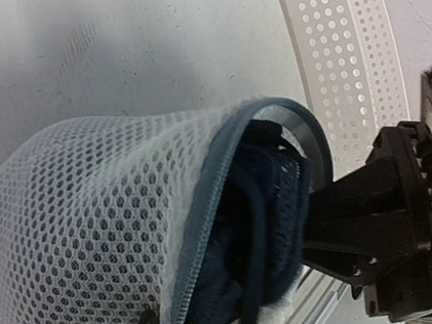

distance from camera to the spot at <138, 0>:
24 cm
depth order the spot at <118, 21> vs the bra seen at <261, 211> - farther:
the spot at <118, 21>
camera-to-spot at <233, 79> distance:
32 cm
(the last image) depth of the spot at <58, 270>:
11 cm
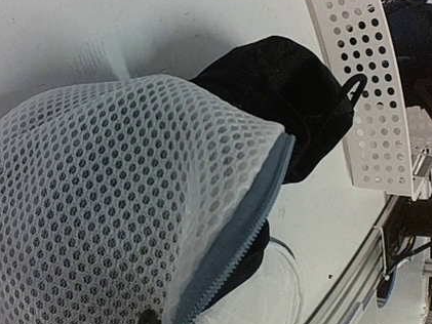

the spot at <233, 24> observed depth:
27 cm
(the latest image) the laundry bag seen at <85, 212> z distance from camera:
11 cm
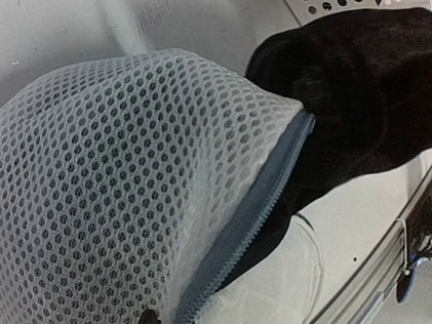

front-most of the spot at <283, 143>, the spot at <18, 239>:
the spot at <283, 143>
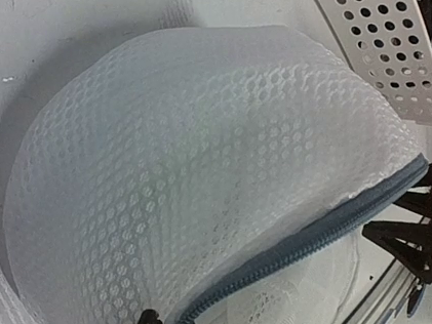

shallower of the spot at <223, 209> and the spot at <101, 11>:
the spot at <223, 209>
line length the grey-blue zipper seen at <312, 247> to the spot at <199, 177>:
4 cm
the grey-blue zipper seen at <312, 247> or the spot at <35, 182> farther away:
the spot at <35, 182>
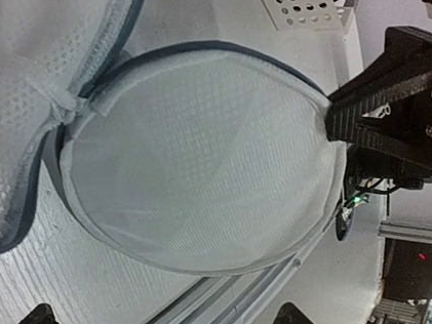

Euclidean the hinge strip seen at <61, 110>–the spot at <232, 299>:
27 cm
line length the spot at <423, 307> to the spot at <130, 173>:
309 cm
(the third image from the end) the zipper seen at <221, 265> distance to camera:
8 cm
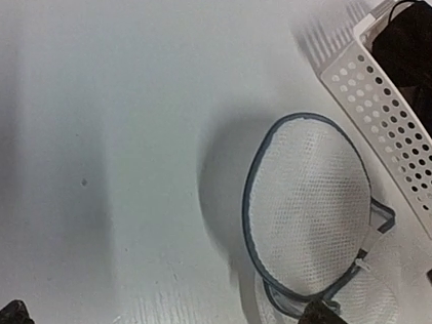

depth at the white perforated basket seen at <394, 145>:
37 cm
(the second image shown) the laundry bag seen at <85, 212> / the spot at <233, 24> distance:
21 cm
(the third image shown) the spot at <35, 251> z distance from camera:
11 cm
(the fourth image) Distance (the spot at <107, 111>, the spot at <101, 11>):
7 cm
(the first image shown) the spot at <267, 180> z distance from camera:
13 cm
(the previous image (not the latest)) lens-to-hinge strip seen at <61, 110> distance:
14 cm
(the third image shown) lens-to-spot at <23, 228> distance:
11 cm
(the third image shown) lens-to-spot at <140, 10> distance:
20 cm
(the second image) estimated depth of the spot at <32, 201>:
11 cm
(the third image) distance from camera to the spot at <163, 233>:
10 cm
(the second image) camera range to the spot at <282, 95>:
21 cm
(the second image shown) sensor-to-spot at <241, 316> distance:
27 cm
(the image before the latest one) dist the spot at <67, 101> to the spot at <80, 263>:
12 cm
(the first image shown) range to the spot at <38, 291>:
12 cm
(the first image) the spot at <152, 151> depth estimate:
12 cm
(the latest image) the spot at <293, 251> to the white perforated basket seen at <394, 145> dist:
19 cm
